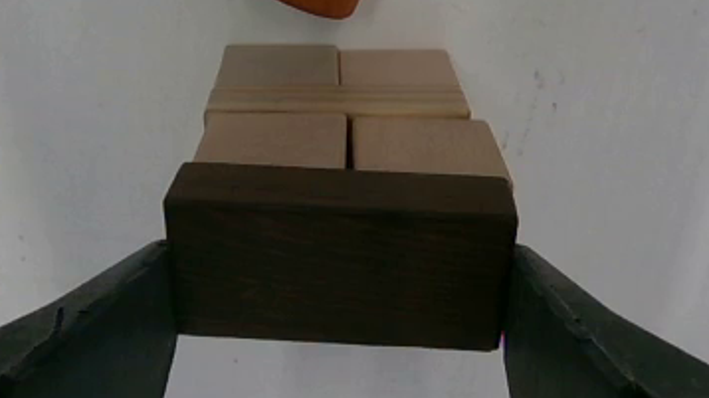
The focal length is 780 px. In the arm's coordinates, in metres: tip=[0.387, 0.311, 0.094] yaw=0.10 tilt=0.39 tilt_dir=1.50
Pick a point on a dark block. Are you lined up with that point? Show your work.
Dark block: at (307, 254)
Spot straight below the gripper: (338, 256)
Gap right in the image ≈ -0.005 m
Gap up in the image ≈ 0.006 m
Image right, in the arm's axes = (cos(yaw), sin(yaw)) = (cos(0.10), sin(0.10)) = (0.995, 0.100)
Image up, in the arm's axes = (-sin(yaw), cos(yaw)) = (-0.100, 0.995)
Move = gap right * image right + gap up * image up = -0.005 * (0.995, 0.100) + 0.006 * (-0.100, 0.995) = (-0.006, 0.005) m
Goal = tip + move = (0.387, 0.311) + (-0.006, 0.005) = (0.381, 0.316) m
Length of the move = sqrt((-0.006)^2 + 0.005^2) = 0.008 m
Lined up (within 0.02 m)? 0.008 < 0.02, so yes
